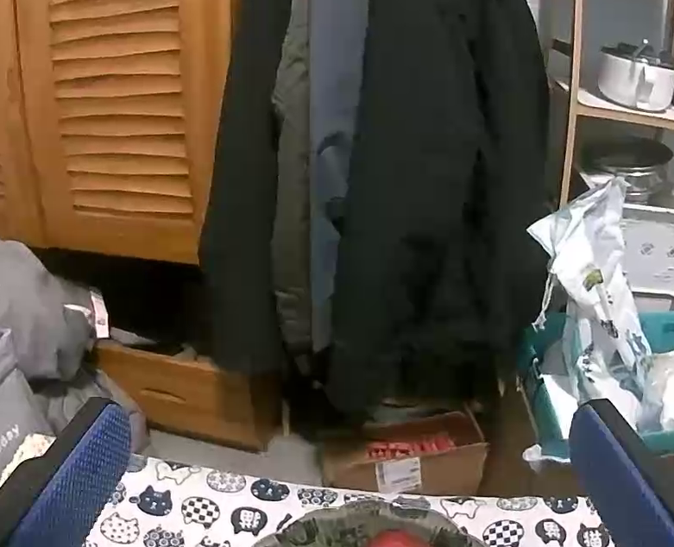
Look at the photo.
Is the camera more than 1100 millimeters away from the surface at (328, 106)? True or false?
false

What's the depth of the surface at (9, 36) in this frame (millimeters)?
683 millimeters

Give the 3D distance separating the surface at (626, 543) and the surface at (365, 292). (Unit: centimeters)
57.0 centimeters

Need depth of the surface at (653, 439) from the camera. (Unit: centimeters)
59.5 centimeters

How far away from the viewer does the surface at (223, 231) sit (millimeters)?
705 millimeters

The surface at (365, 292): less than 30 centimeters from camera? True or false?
false

